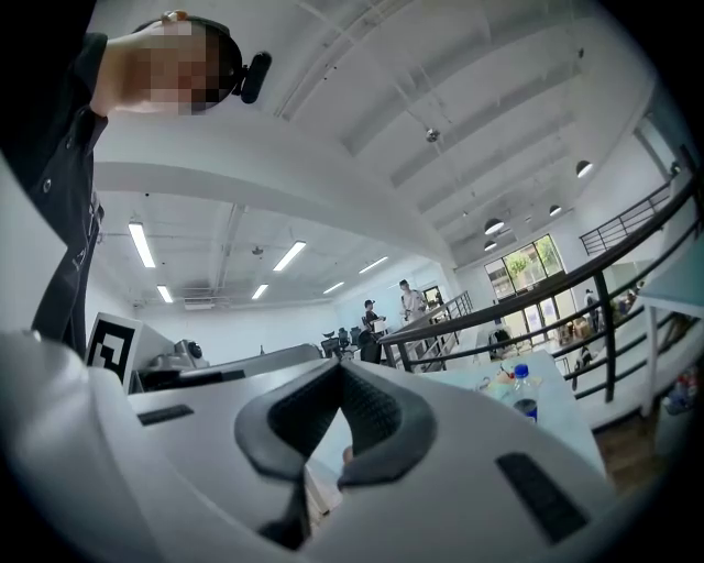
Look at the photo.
Can you measure the surface at <437, 166> to the surface at <419, 162>?
=> 0.54 meters
From where this photo was taken, how far away is the surface at <310, 289>?
=> 6.51 meters
closest to cam between the surface at <419, 162> and the surface at <234, 195>?
=> the surface at <234, 195>
Guess how far the surface at <437, 166> is from the lens.
=> 3.02 meters
Tell me whether the surface at <241, 349> is closer to the camera than the surface at <395, 176>. (yes/no)
=> no
What distance separates the surface at <249, 286> from the surface at <241, 349>?
=> 2.24 meters
